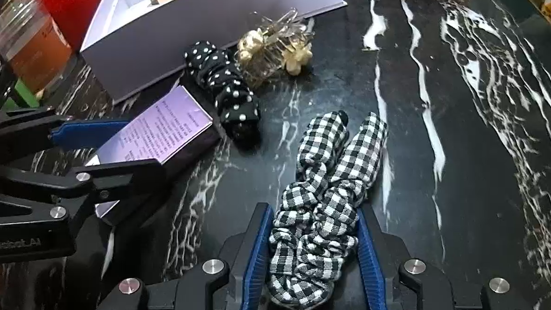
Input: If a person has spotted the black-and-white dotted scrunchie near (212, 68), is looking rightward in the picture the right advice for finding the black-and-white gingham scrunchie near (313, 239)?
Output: yes
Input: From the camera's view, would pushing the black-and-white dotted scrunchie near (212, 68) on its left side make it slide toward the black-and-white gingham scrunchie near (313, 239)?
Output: yes
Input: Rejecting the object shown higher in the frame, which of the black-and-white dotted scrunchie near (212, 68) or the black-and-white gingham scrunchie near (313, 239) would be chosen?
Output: the black-and-white gingham scrunchie
